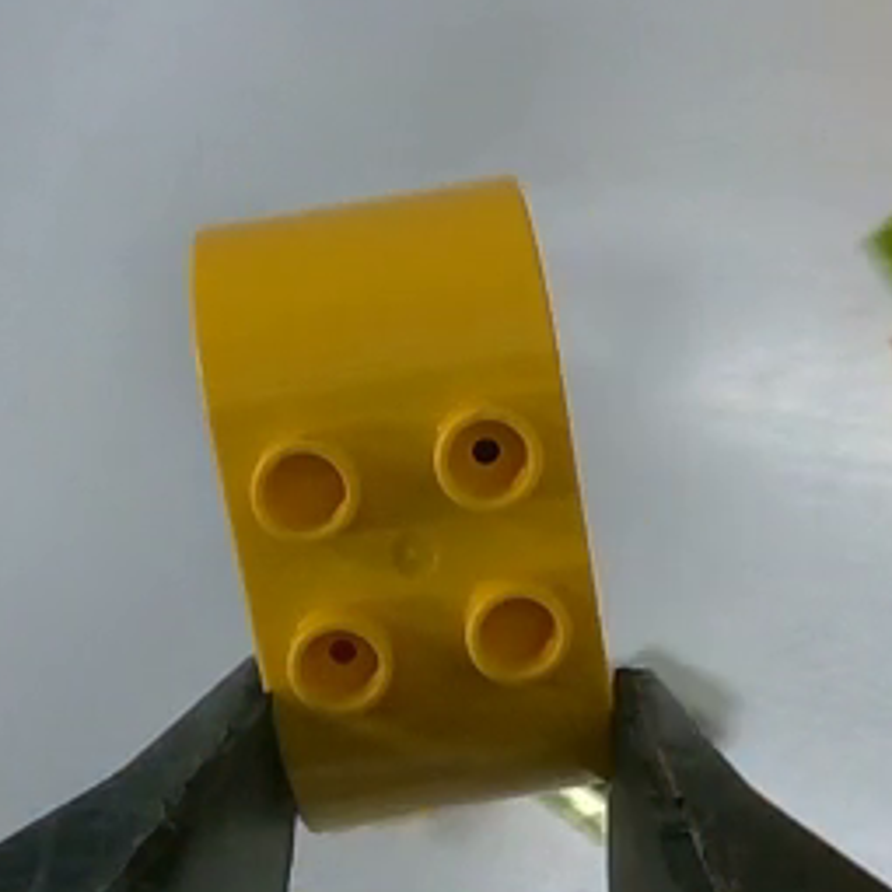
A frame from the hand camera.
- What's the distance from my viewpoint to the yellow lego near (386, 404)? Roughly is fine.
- Around 0.13 metres.
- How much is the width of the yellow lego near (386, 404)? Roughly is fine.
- Around 0.03 metres.
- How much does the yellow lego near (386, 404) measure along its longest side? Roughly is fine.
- Around 0.06 metres.
